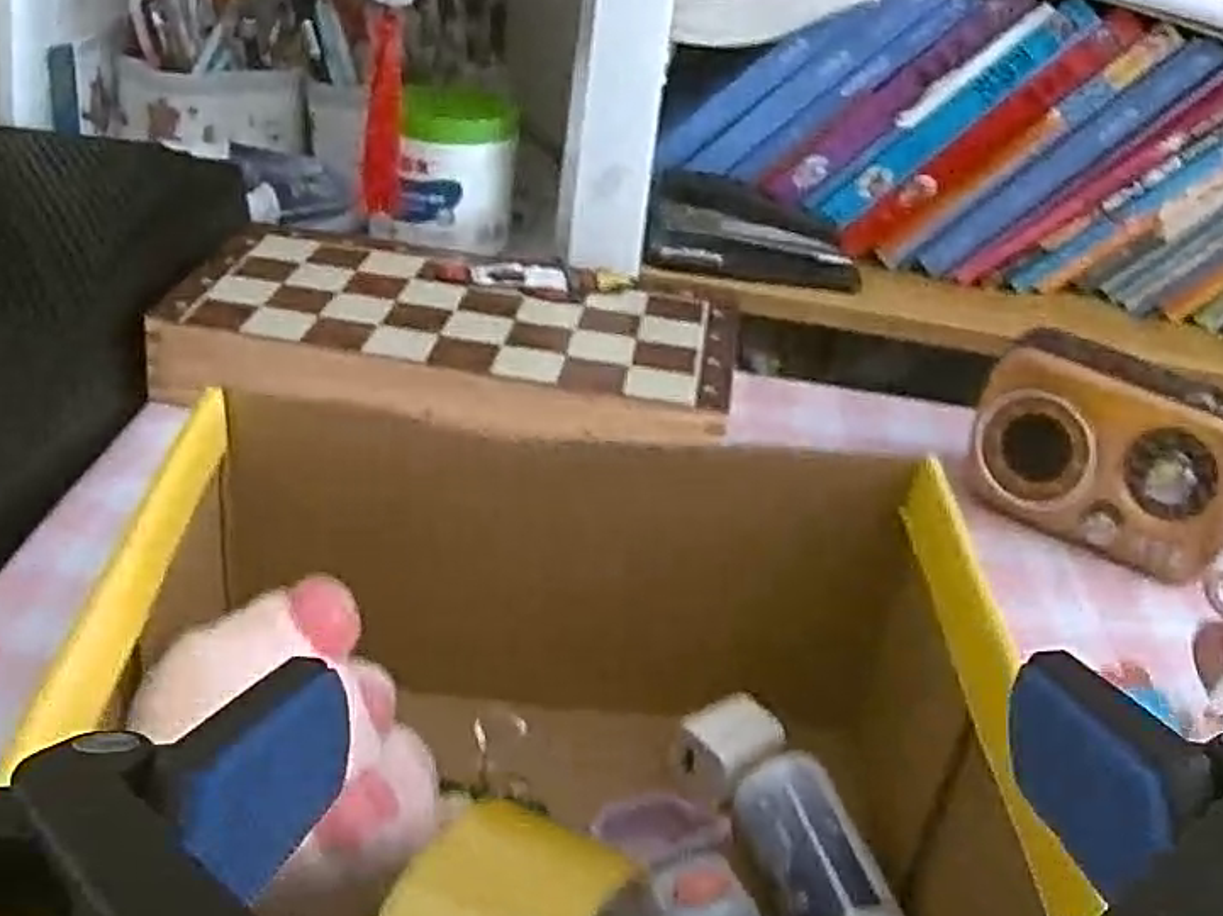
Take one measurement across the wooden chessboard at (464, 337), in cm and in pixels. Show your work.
True size ≈ 28.8 cm
Endpoints: (156, 310), (733, 362)
Size in the image = √((733 - 156)² + (362 - 310)²) = 579 px
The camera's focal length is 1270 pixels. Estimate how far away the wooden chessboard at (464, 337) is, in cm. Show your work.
Depth = focal length · true size / size in the image = 1270 · 28.8 / 579 = 63.2 cm
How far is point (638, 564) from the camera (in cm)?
41.8
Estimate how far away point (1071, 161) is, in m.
0.756
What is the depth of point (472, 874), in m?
0.272
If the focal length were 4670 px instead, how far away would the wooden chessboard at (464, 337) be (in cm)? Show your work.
Depth = focal length · true size / size in the image = 4670 · 28.8 / 579 = 232.3 cm
